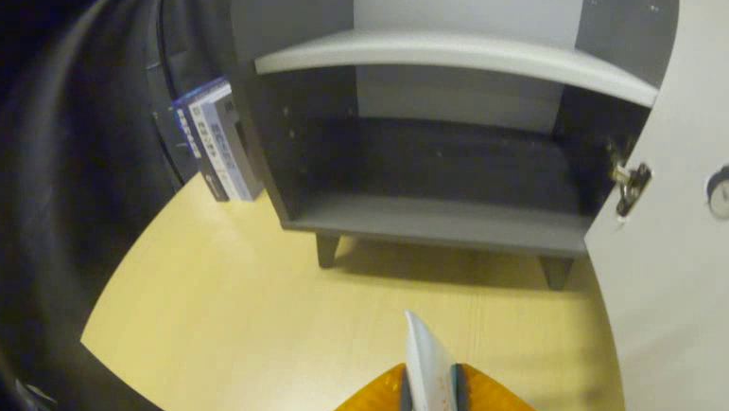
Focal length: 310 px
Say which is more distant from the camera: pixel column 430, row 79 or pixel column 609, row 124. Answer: pixel column 430, row 79
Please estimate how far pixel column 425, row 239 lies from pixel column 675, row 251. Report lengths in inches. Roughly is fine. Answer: 9
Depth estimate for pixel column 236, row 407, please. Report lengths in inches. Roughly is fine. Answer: 11
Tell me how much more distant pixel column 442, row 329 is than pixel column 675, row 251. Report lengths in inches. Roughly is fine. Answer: 8
